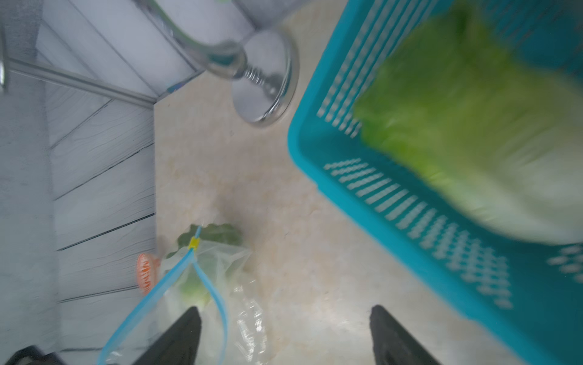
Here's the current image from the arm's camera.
How far left or right of the fingertips is the cabbage located at 474,118 in cm? Tell me briefly.
Close to 11.8 centimetres right.
How far forward along the gripper's axis does the cabbage located at 474,118 sit relative to the gripper's fingertips in cm? Tell me briefly.
Still 7.4 centimetres.
Does the teal basket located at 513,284 appear on the right-hand side relative to the gripper? Return a boolean.
True
vertical distance from gripper axis to the cabbage located at 474,118 (end-effector frame) in cm? Tell me briefly.
Looks like 6.9 centimetres up.
